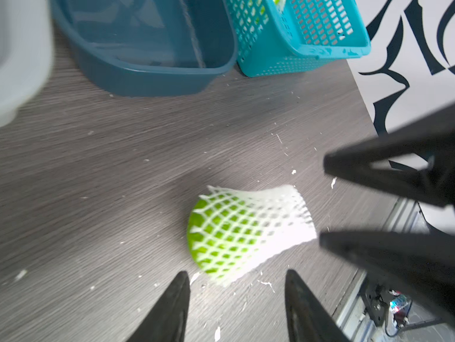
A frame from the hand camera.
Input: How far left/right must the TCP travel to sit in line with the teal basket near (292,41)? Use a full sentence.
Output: With respect to the gripper tips, the lateral displacement of the teal basket near (292,41) is 6.3cm to the right.
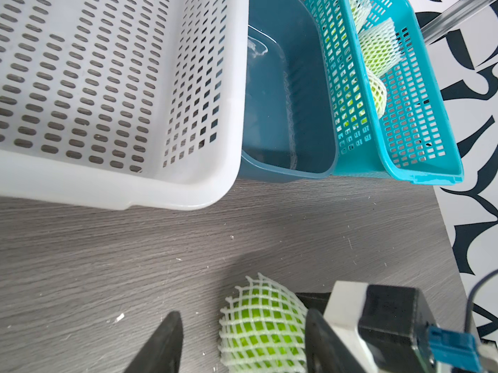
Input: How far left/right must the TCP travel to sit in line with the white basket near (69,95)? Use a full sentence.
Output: With respect to the gripper tips, the lateral displacement of the white basket near (69,95) is 14.7cm to the left.
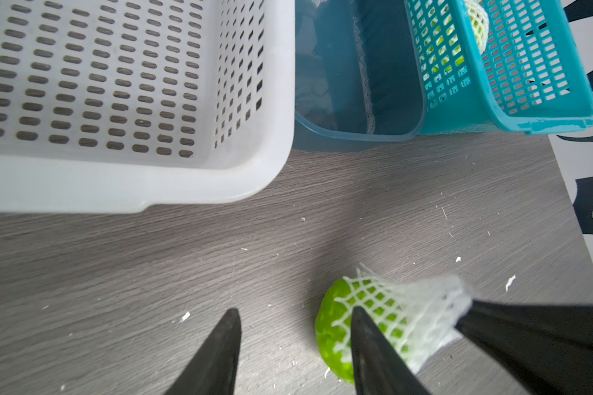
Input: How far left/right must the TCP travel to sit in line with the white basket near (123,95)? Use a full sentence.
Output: With respect to the gripper tips, the lateral displacement of the white basket near (123,95) is 13.0cm to the left.
